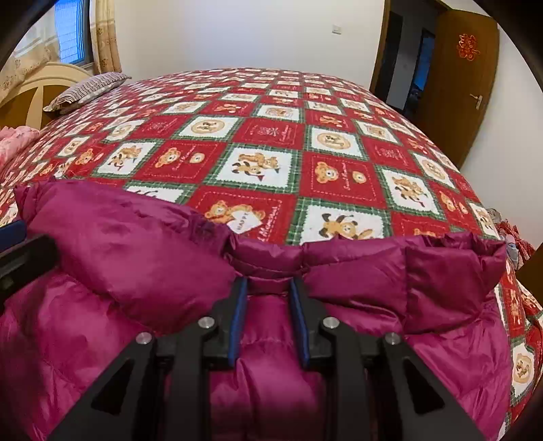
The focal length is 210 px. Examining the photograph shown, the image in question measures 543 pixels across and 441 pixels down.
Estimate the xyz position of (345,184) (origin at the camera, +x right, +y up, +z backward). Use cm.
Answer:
(8.1, 5.0, -20.0)

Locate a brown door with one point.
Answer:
[465,75]

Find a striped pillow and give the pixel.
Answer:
(88, 90)

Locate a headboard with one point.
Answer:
[31,88]

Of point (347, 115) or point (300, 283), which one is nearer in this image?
point (300, 283)

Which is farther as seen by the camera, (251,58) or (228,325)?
(251,58)

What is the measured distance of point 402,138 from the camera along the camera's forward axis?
12.76 inches

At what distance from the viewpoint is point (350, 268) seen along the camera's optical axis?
3.82 inches

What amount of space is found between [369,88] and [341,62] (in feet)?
1.358

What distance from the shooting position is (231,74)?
70.7 cm

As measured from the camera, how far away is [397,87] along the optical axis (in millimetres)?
2387

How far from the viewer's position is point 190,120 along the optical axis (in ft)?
0.988

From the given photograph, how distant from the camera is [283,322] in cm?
9.0

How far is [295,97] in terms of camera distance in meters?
0.423

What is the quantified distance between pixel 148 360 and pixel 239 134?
27.7 centimetres

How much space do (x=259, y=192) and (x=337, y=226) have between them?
0.239 ft

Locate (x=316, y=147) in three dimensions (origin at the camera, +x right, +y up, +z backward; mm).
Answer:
(63, 109, -248)

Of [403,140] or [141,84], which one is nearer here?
[403,140]

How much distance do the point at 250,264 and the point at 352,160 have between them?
198 millimetres

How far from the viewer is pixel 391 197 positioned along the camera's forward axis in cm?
19.2
